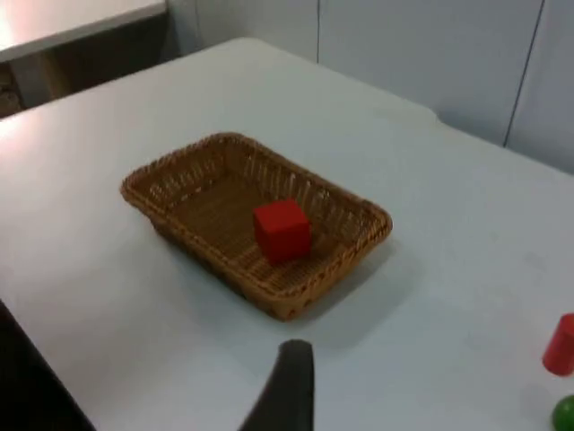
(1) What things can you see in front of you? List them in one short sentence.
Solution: I see a brown wicker basket with a red cube in it, a red cylinder and a round green object on a white table.
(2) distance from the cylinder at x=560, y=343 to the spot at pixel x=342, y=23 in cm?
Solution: 69.4
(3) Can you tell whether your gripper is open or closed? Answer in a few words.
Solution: No, can't tell from this view.
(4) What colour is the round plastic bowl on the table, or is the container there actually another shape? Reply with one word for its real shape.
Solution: Rectangular
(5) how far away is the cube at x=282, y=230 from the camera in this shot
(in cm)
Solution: 57.8
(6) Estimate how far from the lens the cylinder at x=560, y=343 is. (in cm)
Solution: 48.7
